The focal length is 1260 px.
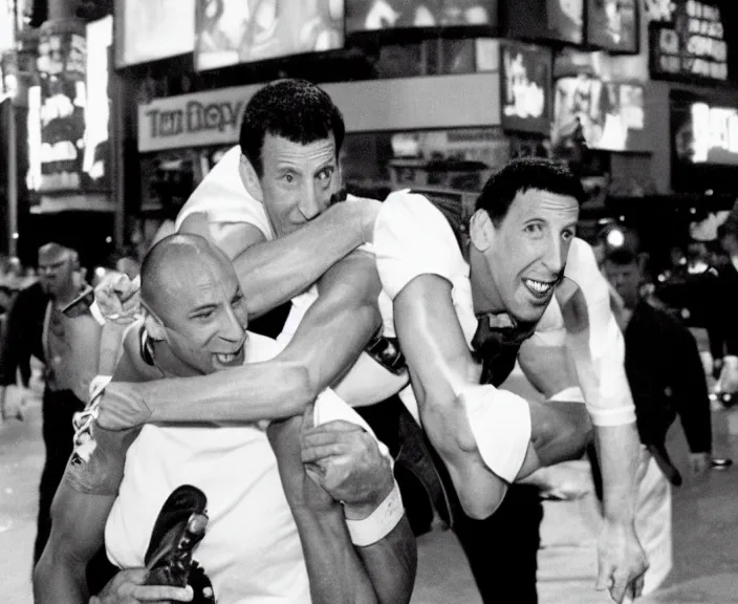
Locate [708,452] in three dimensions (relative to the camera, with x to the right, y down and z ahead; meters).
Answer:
(2.04, 0.90, 7.59)

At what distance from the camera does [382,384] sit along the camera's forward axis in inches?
142

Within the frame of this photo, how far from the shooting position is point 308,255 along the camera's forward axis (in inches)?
136

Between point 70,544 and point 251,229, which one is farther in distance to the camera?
point 251,229

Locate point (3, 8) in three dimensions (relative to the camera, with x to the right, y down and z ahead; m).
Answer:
(-7.18, -5.76, 24.84)

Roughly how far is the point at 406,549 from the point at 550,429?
2.65ft

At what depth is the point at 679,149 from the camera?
33.9 meters

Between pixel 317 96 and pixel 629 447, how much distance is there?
135cm

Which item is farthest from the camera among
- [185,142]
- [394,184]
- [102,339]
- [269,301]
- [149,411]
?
[185,142]

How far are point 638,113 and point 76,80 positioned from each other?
613 inches

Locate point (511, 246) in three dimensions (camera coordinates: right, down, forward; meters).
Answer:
(0.37, -0.14, 3.30)

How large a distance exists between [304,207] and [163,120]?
27.5 m

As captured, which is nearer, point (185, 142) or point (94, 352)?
point (94, 352)

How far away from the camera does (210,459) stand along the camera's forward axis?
2943 millimetres

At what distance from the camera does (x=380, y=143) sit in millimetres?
25109

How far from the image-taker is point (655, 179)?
32656 millimetres

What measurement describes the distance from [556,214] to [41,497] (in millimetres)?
3947

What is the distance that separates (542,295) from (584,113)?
26.0 m

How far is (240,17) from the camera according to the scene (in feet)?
88.4

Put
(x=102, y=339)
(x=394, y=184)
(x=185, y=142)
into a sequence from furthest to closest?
(x=185, y=142), (x=394, y=184), (x=102, y=339)

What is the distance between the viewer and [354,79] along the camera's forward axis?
88.0ft

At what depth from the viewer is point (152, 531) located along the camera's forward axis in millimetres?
2846

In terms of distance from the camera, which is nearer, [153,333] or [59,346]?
[153,333]
